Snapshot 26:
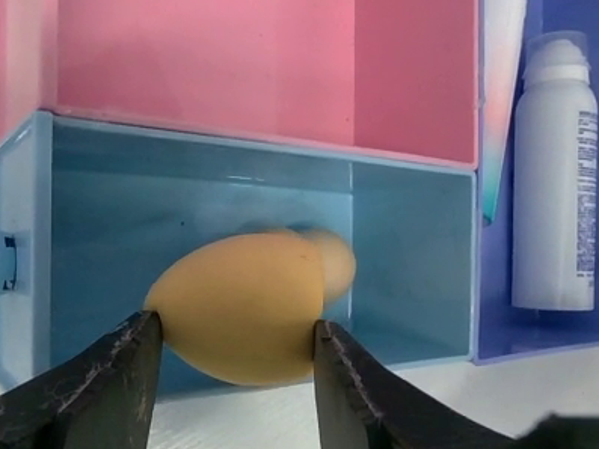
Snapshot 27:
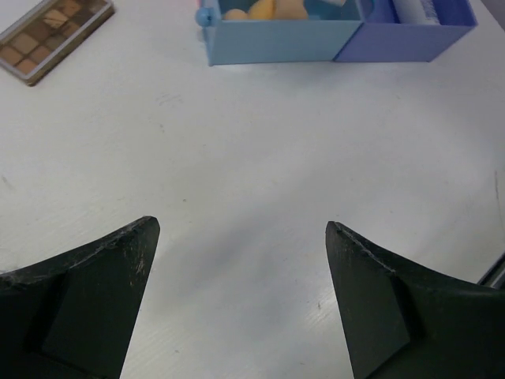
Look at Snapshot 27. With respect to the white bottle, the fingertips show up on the left side of the frame.
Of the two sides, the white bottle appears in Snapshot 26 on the right.
